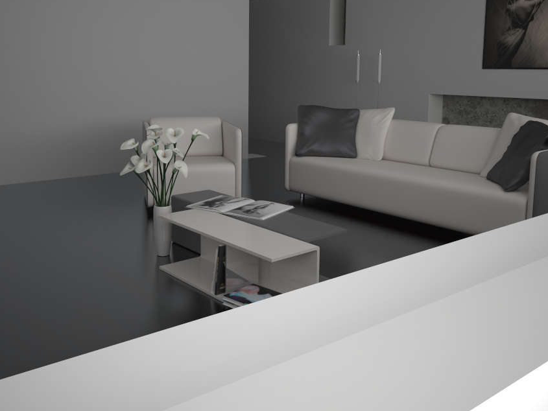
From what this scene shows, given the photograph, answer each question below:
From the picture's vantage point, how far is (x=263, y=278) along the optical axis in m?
3.04

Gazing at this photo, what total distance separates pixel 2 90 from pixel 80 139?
91 centimetres

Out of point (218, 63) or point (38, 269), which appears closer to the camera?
point (38, 269)

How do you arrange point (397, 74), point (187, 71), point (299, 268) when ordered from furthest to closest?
point (397, 74), point (187, 71), point (299, 268)

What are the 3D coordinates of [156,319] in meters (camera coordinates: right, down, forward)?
(-0.53, 0.51, 2.66)

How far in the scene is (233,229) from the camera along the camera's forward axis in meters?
2.96

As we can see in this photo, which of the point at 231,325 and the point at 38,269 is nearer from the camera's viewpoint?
the point at 231,325

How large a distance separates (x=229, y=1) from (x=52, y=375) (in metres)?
6.73

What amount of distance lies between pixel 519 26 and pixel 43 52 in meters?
4.81

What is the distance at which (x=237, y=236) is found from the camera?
2844 mm

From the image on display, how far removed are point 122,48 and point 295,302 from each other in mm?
5860

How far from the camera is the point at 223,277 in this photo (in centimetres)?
289

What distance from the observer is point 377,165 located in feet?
15.0

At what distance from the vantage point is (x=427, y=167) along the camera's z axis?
458 centimetres

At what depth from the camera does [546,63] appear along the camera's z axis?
5583 millimetres

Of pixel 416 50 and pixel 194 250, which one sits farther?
pixel 416 50

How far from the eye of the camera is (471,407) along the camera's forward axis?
0.36m

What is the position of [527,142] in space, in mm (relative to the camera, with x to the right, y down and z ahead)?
(1635, -405, 3675)

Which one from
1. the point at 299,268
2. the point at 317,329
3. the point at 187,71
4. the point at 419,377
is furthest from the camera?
the point at 187,71

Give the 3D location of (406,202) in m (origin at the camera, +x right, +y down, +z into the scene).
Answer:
(0.96, -0.02, 4.17)

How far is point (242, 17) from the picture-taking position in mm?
6853

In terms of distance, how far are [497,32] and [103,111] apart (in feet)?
14.0

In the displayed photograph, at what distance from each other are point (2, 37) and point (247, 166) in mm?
2932
